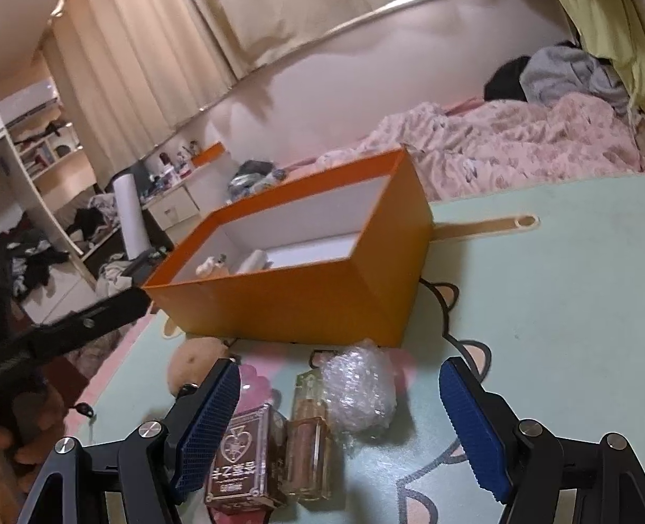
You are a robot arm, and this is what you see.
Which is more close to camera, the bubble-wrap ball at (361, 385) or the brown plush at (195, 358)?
bubble-wrap ball

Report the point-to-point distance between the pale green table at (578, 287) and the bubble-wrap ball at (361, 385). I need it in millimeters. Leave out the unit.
131

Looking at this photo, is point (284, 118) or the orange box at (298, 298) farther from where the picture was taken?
point (284, 118)

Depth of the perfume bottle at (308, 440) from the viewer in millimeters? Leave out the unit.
133

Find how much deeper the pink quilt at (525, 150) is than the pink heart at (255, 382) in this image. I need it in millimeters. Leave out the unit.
402

